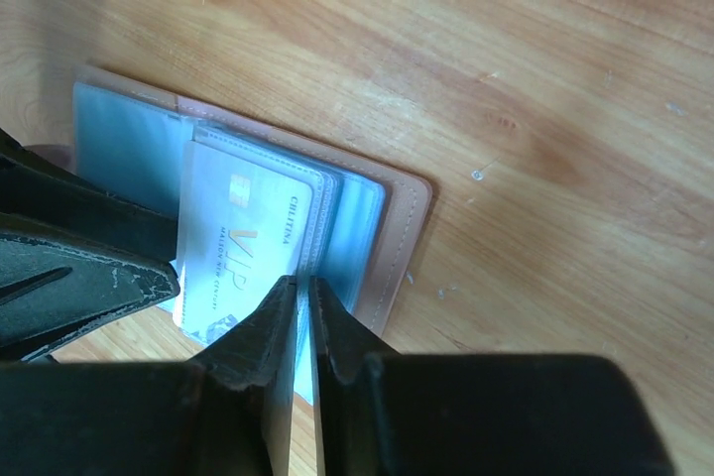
**Which side of the VIP credit card located at (243, 217) would you tap to send it away from the middle of the picture, left or right?
(A) right
(B) left**
A

**If I poke the VIP credit card located at (243, 217) on its left side, will it slide toward the centre of the photo?
(A) no
(B) yes**
B

